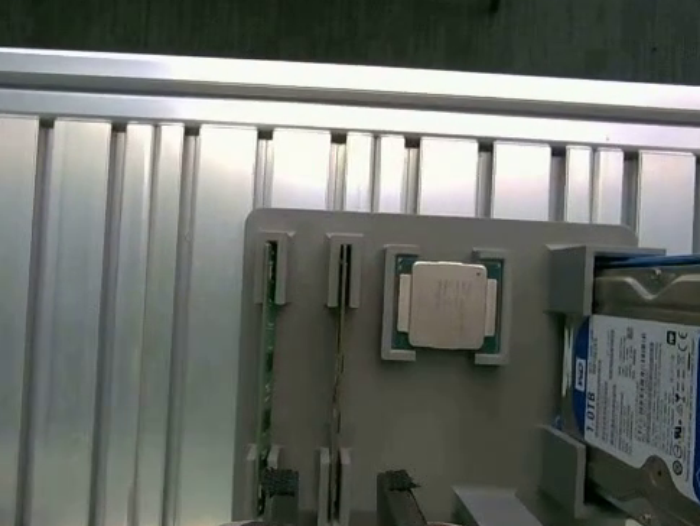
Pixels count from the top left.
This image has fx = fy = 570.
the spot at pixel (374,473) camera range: 29.4 cm
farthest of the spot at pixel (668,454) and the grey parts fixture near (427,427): the grey parts fixture near (427,427)
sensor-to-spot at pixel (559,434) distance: 28.7 cm
